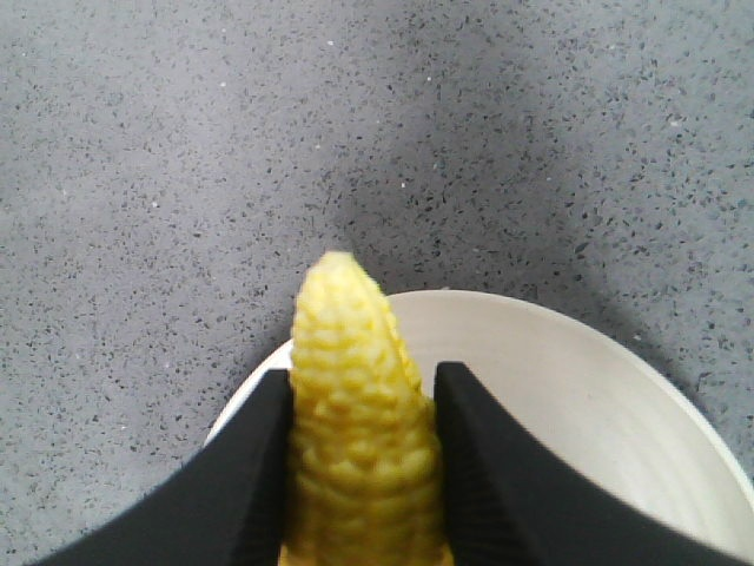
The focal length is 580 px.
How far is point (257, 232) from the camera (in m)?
0.259
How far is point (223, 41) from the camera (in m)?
0.284
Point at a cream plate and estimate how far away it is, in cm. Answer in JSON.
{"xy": [587, 397], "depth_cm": 19.5}
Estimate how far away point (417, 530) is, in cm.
9.4
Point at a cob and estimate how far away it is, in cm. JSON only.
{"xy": [365, 471], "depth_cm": 9.2}
